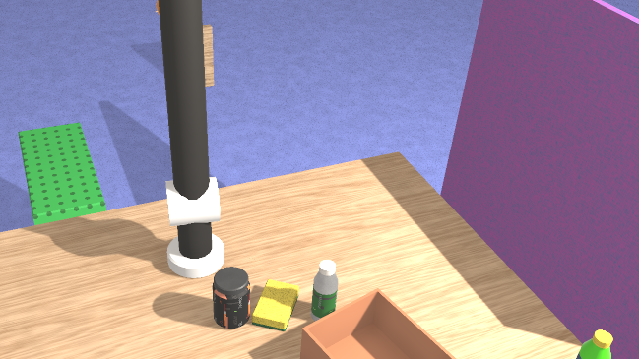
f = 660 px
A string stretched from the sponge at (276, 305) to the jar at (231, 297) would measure 0.11 metres.
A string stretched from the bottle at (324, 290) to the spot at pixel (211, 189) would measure 0.29 metres.
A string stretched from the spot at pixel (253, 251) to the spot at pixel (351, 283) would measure 0.23 metres.
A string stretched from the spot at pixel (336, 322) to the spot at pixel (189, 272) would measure 0.33 metres.
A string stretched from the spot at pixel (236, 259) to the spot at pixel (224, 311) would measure 0.20 metres.
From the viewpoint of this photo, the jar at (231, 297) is 1.18 metres away.
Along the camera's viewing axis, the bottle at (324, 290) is 1.21 metres out.
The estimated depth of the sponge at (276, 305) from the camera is 1.25 metres.
